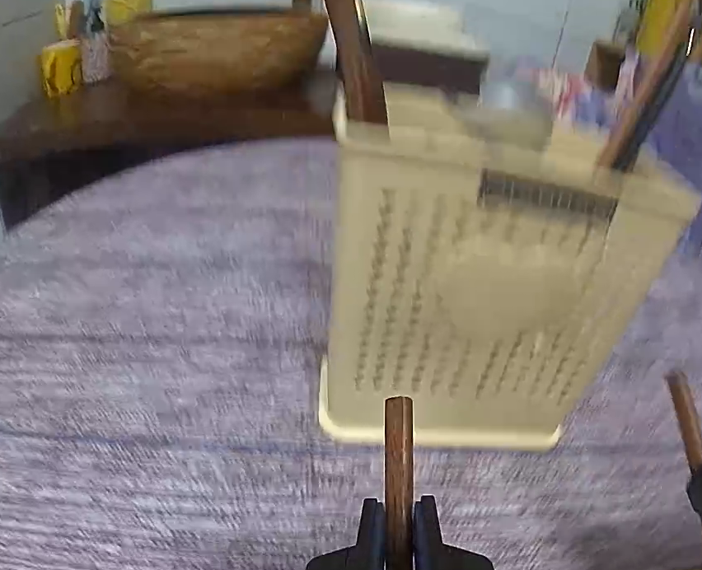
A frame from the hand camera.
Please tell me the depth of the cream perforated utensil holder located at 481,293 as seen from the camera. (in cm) Around 19.1 centimetres.
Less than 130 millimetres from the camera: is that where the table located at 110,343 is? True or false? False.
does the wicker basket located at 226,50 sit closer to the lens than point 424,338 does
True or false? False.
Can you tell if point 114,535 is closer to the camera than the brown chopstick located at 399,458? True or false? False.
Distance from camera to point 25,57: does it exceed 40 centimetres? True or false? True.
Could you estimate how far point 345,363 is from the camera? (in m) Around 0.220 metres.
